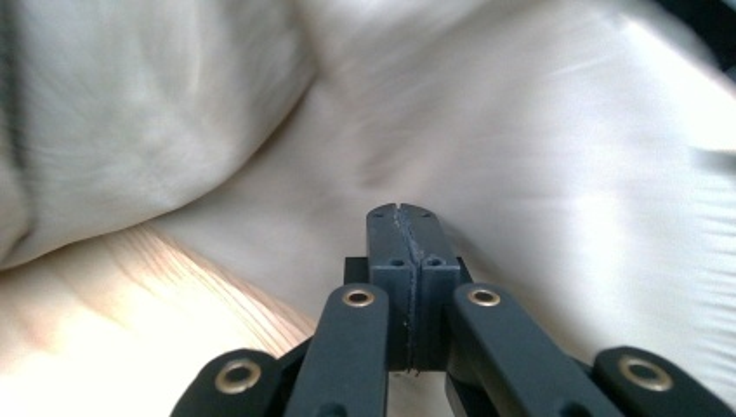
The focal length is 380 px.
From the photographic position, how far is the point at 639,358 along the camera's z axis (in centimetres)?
6.0

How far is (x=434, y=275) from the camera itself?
84 millimetres

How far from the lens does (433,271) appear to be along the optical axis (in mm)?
84
